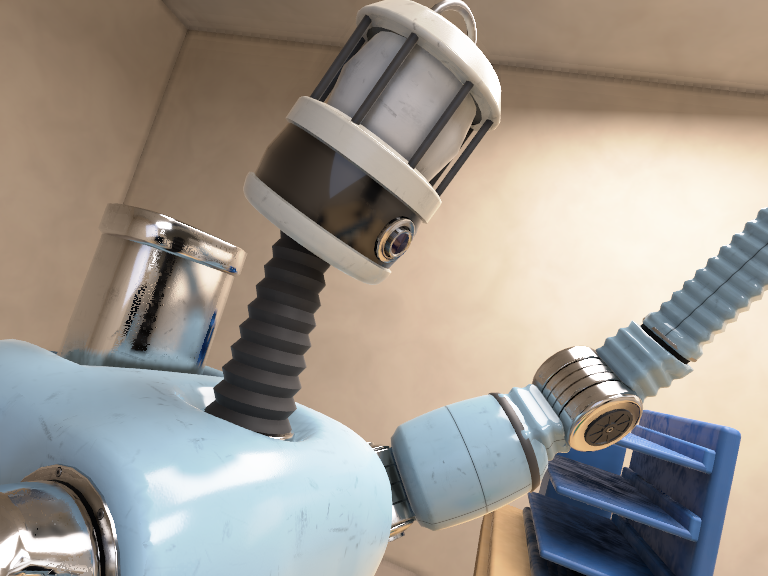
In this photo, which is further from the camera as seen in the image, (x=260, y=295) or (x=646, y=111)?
(x=646, y=111)

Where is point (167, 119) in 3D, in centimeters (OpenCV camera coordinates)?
(-161.1, -125.4, 354.6)

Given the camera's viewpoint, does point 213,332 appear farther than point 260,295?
Yes

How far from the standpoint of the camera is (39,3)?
2.656m

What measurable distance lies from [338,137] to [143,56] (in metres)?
3.782

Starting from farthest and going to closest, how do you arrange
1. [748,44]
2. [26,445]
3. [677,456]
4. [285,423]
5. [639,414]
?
[748,44], [677,456], [639,414], [285,423], [26,445]

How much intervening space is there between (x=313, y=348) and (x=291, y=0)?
2.169 metres

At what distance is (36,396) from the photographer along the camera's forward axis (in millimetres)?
312

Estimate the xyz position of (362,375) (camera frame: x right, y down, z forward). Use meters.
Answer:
(-0.128, 0.520, 2.831)

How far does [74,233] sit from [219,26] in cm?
180.4

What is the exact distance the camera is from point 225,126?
134.13 inches

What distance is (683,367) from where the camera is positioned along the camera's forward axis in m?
0.514

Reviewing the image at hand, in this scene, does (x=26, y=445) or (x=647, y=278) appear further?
(x=647, y=278)

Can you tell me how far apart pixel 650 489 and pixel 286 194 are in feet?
4.382

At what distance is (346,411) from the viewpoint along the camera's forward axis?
9.232 ft

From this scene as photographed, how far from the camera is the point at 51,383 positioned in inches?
12.78

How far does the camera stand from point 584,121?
2792 millimetres

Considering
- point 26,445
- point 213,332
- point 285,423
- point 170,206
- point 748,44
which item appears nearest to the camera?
point 26,445

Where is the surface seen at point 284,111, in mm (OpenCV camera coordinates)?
(-691, -1226, 3309)

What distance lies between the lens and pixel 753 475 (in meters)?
2.281

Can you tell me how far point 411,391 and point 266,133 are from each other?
201.5 centimetres

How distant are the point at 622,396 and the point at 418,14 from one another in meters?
0.417

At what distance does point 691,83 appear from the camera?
2.661 meters
